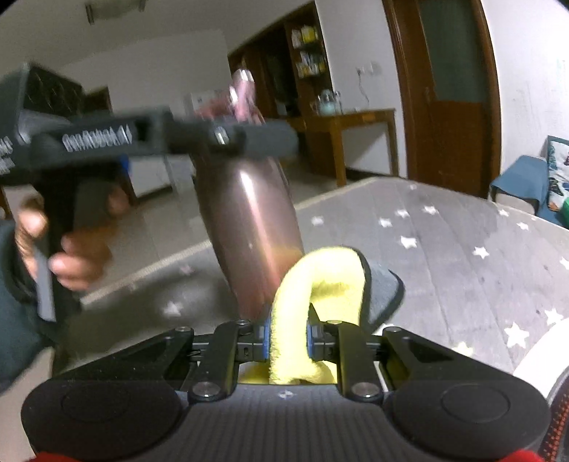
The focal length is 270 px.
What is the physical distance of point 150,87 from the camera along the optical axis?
3956 millimetres

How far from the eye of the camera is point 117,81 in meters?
3.628

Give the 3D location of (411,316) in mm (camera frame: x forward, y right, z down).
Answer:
(212, 110, 73)

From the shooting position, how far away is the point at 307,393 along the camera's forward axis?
0.179ft

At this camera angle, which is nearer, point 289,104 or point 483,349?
point 483,349

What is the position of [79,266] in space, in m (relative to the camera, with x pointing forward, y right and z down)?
(0.131, -0.124, 0.019)

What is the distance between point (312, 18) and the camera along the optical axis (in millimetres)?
2744

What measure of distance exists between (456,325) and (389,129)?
2.689 meters

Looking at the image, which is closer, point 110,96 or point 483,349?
point 483,349

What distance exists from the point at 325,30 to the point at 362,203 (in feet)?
10.376

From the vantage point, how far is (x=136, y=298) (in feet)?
1.052

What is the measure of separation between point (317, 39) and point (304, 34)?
0.931 ft

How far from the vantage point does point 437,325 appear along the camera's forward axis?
19.5cm

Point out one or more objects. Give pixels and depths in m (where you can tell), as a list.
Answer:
- folded yellow-and-grey cloth [321,269]
- bottle [249,219]: 0.142 m

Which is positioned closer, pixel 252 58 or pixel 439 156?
pixel 439 156

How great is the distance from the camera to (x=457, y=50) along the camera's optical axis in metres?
1.735

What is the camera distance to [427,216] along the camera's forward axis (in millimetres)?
390

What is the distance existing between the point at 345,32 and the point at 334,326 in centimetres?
326.9
